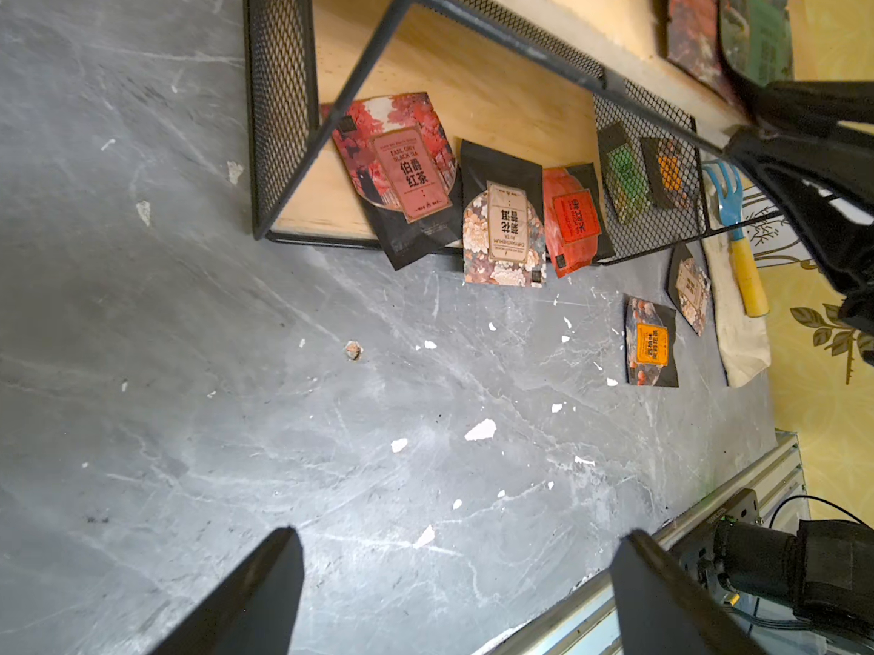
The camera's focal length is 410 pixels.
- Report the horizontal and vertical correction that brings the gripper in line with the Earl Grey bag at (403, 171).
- left by 3 centimeters and up by 5 centimeters
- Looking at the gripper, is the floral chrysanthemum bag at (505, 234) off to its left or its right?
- right
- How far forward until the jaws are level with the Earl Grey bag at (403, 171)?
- 19 centimeters
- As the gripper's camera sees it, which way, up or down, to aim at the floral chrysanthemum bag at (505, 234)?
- up
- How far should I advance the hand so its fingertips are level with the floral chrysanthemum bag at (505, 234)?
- 22 centimeters
